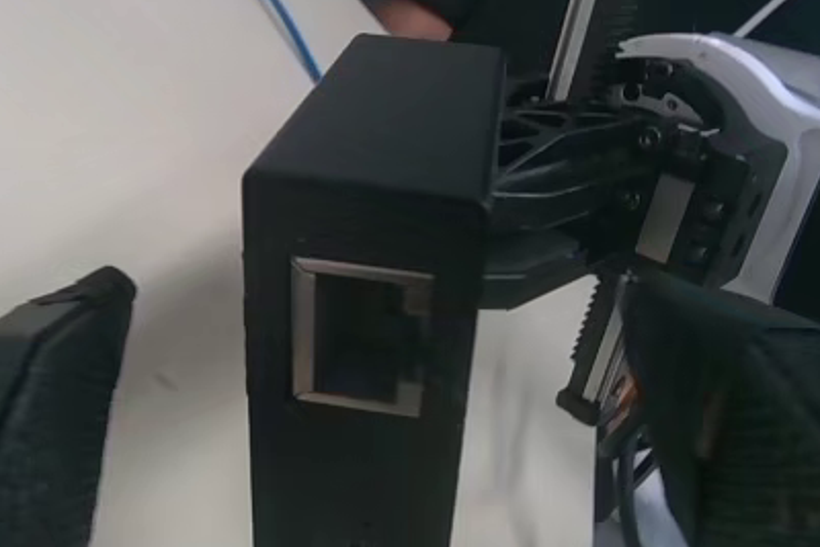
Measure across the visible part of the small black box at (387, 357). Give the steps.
True size ≈ 2.4 cm
Edges: (247, 342), (469, 366)
Apparent size = √((469 − 247)² + (366 − 342)²) = 223 px
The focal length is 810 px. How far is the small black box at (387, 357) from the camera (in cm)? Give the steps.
Depth = focal length × true size / apparent size = 810 × 2.4 / 223 = 8.7 cm
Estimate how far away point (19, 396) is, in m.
0.069
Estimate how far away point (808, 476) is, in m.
0.065
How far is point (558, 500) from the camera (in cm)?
32.9
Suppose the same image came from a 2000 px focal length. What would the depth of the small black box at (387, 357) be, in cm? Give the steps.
Depth = focal length × true size / apparent size = 2000 × 2.4 / 223 = 21.5 cm
